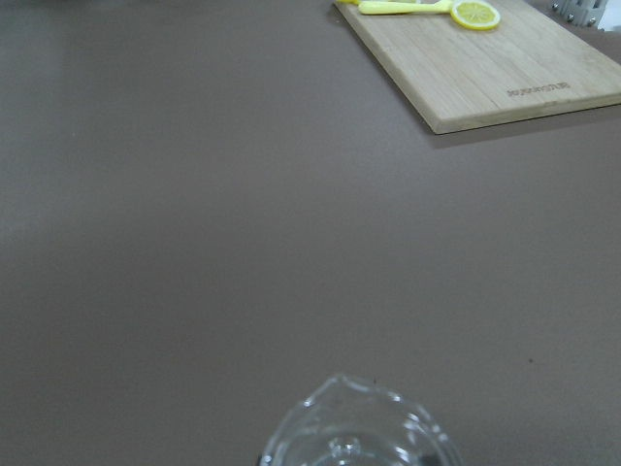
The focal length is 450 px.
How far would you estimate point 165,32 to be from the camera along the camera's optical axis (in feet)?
1.850

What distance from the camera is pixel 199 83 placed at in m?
0.484

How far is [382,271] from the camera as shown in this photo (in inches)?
12.42

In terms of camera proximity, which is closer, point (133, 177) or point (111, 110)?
point (133, 177)

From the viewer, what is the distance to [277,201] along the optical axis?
0.361m

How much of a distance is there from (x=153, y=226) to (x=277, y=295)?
116 mm

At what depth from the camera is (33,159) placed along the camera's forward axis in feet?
1.294

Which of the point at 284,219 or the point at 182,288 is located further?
the point at 284,219

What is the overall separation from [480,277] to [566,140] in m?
0.198

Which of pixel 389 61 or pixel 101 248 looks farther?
pixel 389 61

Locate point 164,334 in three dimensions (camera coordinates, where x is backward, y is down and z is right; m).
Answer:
(-0.281, 0.064, -0.092)

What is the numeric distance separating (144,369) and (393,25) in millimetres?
474

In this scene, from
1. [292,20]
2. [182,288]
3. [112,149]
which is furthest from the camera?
[292,20]

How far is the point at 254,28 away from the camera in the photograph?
0.572 m

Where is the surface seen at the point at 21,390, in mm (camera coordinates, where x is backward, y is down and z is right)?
(-256, 91, -166)

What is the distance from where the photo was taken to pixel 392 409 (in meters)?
0.243

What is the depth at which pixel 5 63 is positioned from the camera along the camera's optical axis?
509mm

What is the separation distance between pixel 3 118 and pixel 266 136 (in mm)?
260

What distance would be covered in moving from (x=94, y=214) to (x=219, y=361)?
16.8cm

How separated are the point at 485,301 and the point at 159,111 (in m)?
0.347

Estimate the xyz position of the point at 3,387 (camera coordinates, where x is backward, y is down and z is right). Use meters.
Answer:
(-0.257, 0.090, -0.177)

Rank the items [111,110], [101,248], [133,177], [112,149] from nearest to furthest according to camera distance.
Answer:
[101,248], [133,177], [112,149], [111,110]

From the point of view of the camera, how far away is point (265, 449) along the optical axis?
236 mm
